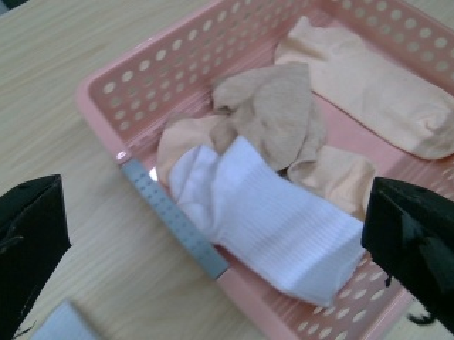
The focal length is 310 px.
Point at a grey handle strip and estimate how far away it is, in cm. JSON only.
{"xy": [175, 218], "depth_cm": 16.2}
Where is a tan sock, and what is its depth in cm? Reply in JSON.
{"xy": [271, 106], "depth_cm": 25.1}
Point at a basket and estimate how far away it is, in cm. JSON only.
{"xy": [240, 43], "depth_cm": 28.4}
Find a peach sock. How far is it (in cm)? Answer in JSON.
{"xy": [373, 99], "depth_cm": 28.3}
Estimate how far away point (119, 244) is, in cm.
24.0
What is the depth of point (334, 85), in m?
0.29
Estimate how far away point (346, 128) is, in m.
0.28
